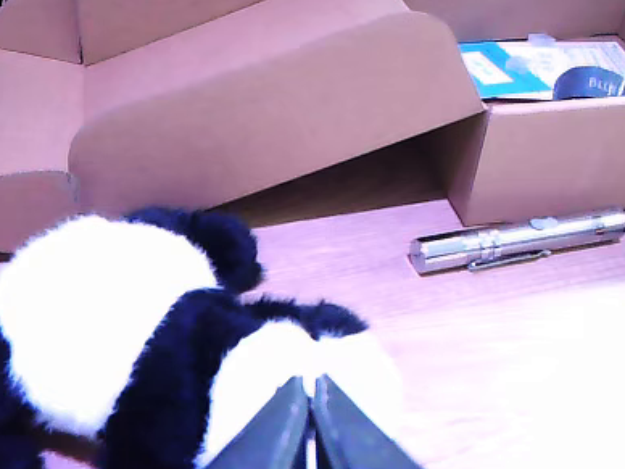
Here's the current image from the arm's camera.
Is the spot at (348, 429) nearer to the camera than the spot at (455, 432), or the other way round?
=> the spot at (348, 429)
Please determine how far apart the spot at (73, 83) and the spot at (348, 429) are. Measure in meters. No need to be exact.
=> about 0.42 metres
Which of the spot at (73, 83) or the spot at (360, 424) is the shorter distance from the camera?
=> the spot at (360, 424)
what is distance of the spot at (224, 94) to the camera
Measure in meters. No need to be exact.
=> about 0.31 metres
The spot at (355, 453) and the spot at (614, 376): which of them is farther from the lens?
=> the spot at (614, 376)
